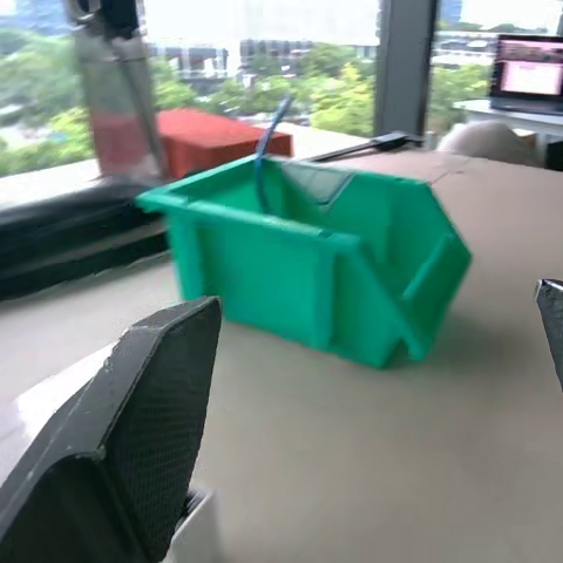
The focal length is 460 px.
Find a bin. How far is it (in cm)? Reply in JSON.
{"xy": [313, 257], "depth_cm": 24.1}
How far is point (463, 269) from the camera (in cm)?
30.5
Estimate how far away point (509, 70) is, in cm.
123.1
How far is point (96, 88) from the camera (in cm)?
46.1
